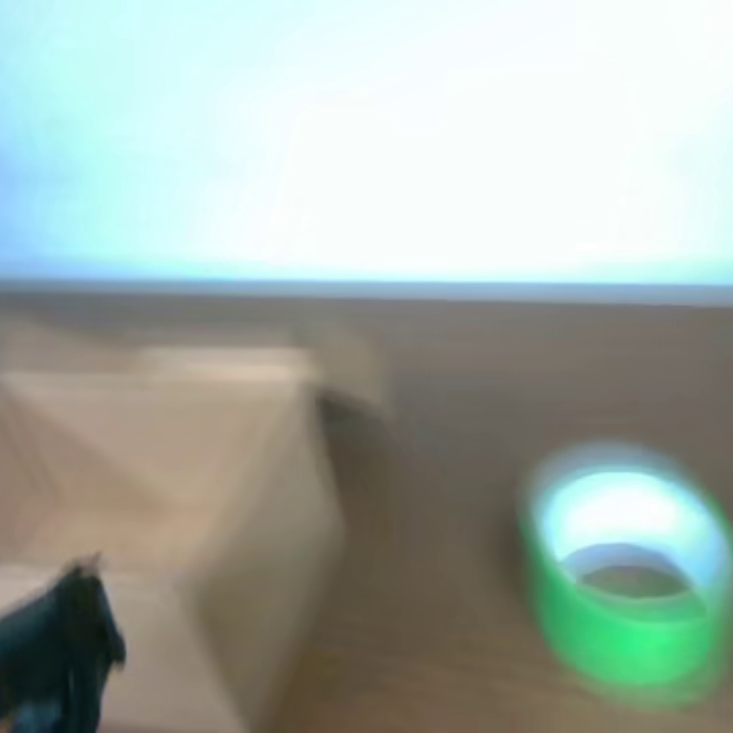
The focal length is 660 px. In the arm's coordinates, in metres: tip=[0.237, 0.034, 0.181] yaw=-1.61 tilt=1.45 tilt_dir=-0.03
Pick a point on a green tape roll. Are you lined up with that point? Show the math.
Green tape roll: pixel (615, 510)
Where the gripper would land, going straight down: below the picture
Gap right in the picture ≈ 0.075 m
Gap up in the picture ≈ 0.189 m
Picture right, in the arm's axes = (cos(yaw), sin(yaw)) = (cos(-1.61), sin(-1.61)) = (-0.039, -0.999)
Picture up, in the arm's axes = (-sin(yaw), cos(yaw)) = (0.999, -0.039)
Move = gap right × picture right + gap up × picture up = 0.075 × (-0.039, -0.999) + 0.189 × (0.999, -0.039) = (0.186, -0.082) m
Goal = tip + move = (0.237, 0.034) + (0.186, -0.082) = (0.423, -0.048) m
Distance to move = √(0.186² + (-0.082)²) = 0.203 m
Lined up (within 0.02 m)? 0.203 ≥ 0.02, so no
